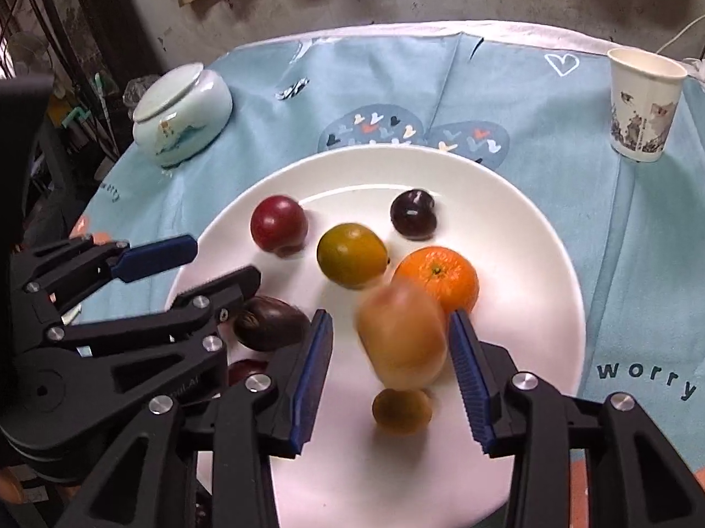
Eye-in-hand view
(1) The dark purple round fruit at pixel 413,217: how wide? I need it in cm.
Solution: 2.8
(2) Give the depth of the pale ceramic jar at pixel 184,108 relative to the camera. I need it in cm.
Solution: 30.2
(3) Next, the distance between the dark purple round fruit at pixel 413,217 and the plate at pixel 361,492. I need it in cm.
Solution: 16.3
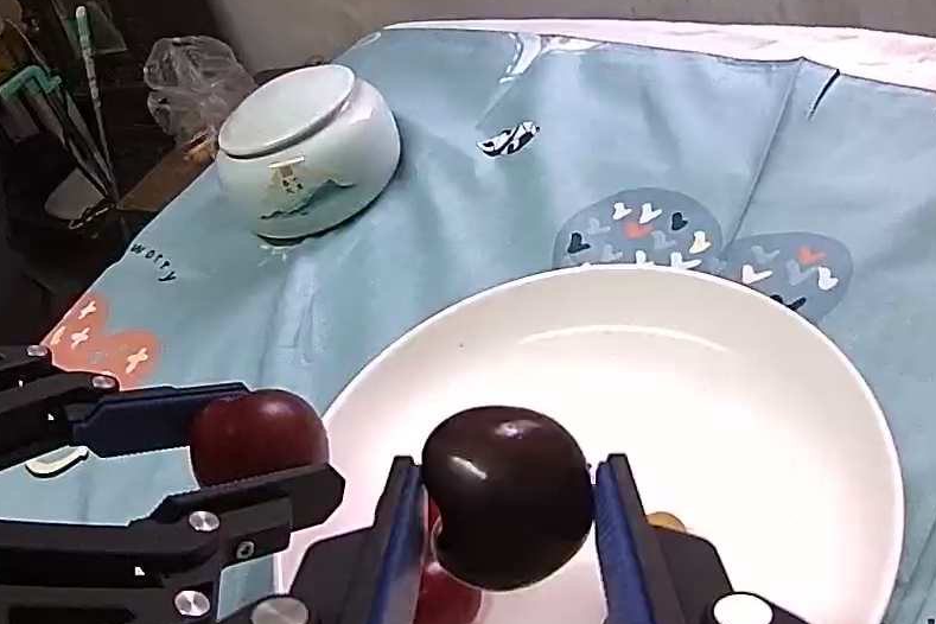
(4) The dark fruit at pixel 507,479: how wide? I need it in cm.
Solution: 2.6
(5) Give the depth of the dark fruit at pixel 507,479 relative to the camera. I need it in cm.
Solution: 11.5
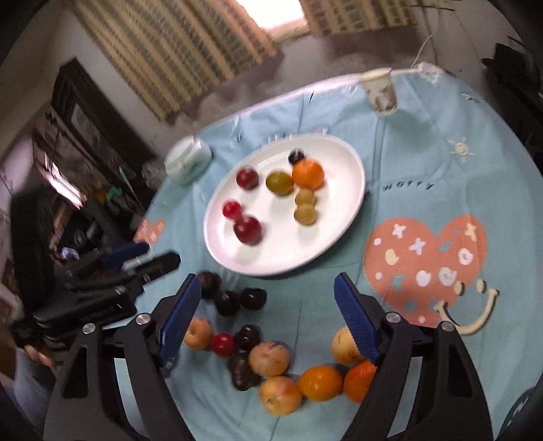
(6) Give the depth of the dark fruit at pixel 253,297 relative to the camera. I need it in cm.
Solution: 23.5
